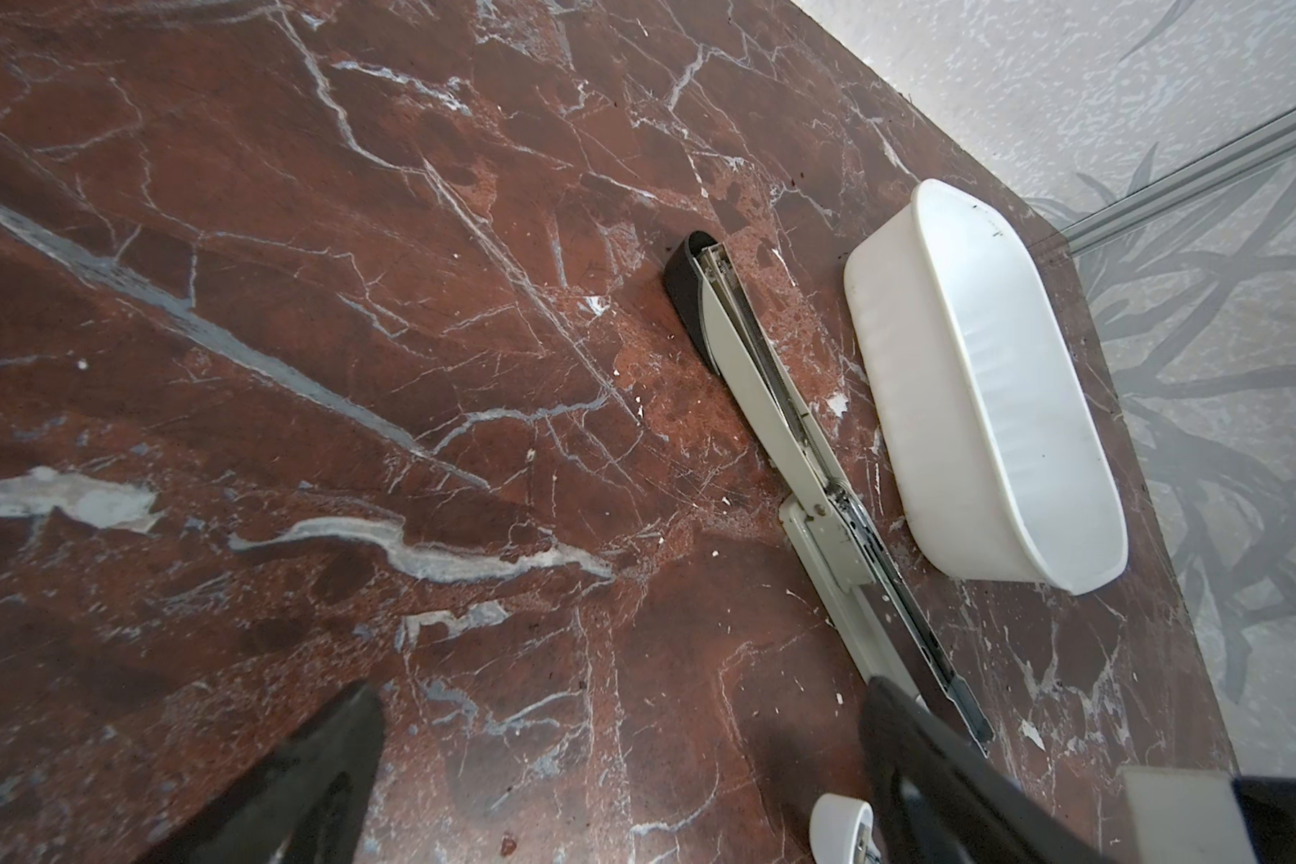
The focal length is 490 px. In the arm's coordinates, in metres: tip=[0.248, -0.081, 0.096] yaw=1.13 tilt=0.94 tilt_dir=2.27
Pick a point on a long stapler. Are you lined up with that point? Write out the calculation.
Long stapler: at (830, 529)
Going straight down, the gripper lands at: (485, 675)
Offset right in the image ≈ 0.163 m
Offset up in the image ≈ 0.056 m
Image right, in the arm's axes = (cos(yaw), sin(yaw)) = (cos(1.13), sin(1.13)) = (0.427, 0.904)
Image up, in the arm's axes = (-sin(yaw), cos(yaw)) = (-0.904, 0.427)
Move = offset right * image right + offset up * image up = 0.163 * (0.427, 0.904) + 0.056 * (-0.904, 0.427) = (0.019, 0.171) m
New position = tip + move = (0.248, -0.081) + (0.019, 0.171) = (0.267, 0.090) m
Length of the move = sqrt(0.019^2 + 0.171^2) = 0.172 m
Lined up (within 0.02 m)? 0.172 >= 0.02, so no
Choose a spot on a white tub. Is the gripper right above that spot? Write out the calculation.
White tub: at (1003, 475)
Going straight down, the gripper lands at: (485, 675)
Offset right in the image ≈ 0.243 m
Offset up in the image ≈ 0.080 m
Image right, in the arm's axes = (cos(yaw), sin(yaw)) = (cos(1.13), sin(1.13)) = (0.427, 0.904)
Image up, in the arm's axes = (-sin(yaw), cos(yaw)) = (-0.904, 0.427)
Move = offset right * image right + offset up * image up = 0.243 * (0.427, 0.904) + 0.080 * (-0.904, 0.427) = (0.031, 0.254) m
New position = tip + move = (0.248, -0.081) + (0.031, 0.254) = (0.279, 0.173) m
Length of the move = sqrt(0.031^2 + 0.254^2) = 0.256 m
Lined up (within 0.02 m)? 0.256 >= 0.02, so no
